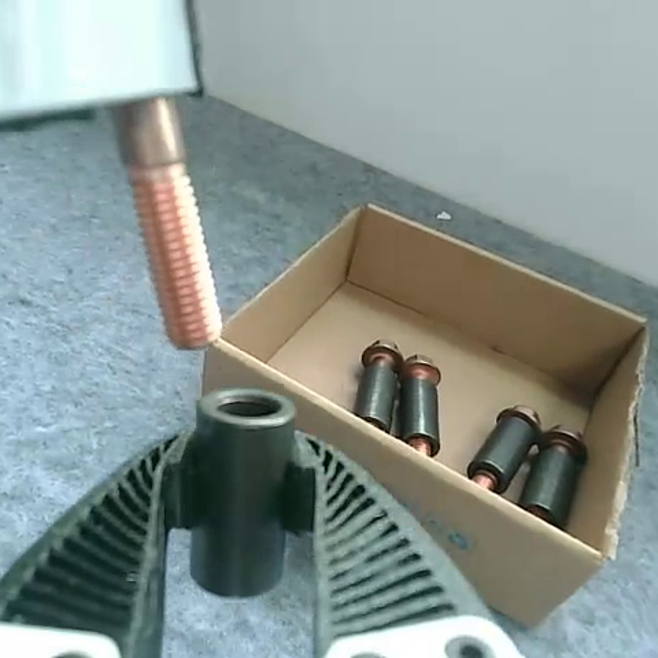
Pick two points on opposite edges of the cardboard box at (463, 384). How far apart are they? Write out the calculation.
Physical size ≈ 16.7 cm
Edges: (299, 260), (623, 505)
Size in the image = √((623 - 299)² + (505 - 260)²) = 406 px
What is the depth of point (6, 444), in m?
0.252
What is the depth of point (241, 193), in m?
0.435
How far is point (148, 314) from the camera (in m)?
0.325
